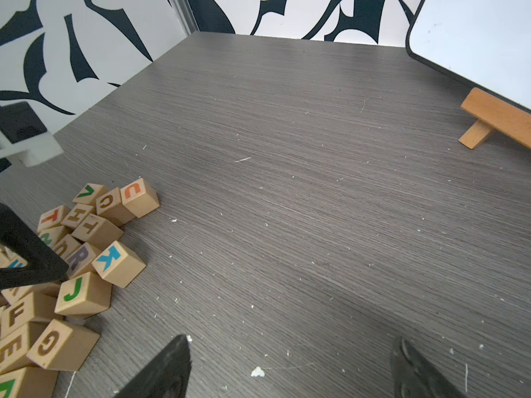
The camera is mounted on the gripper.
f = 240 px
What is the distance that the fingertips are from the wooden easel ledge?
My estimate: 10.5 inches.

